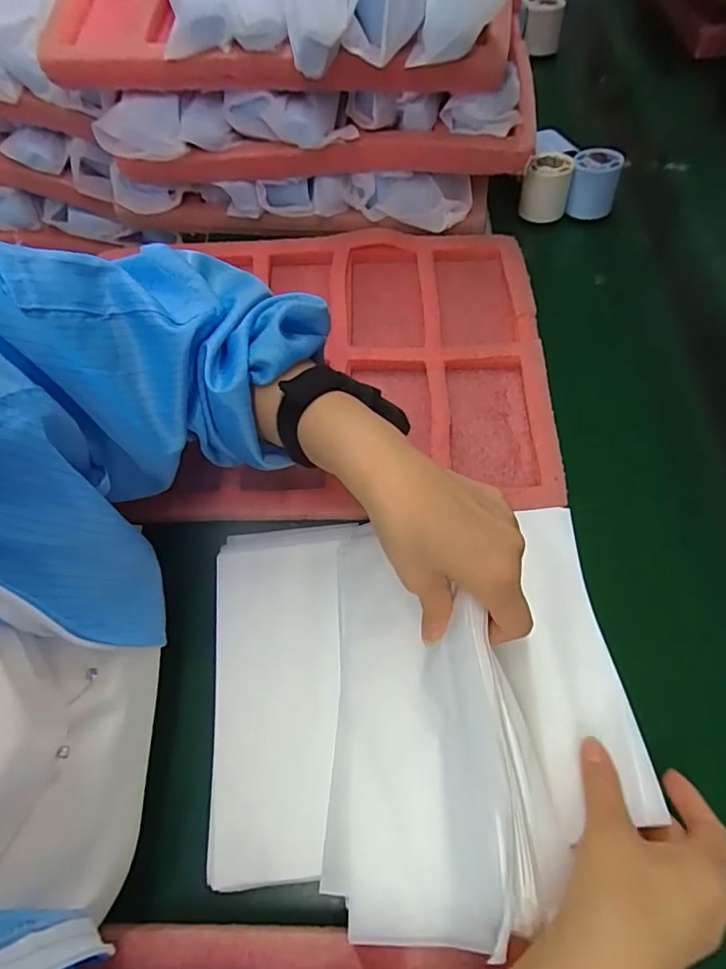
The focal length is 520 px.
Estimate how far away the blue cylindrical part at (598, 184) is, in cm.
59.4
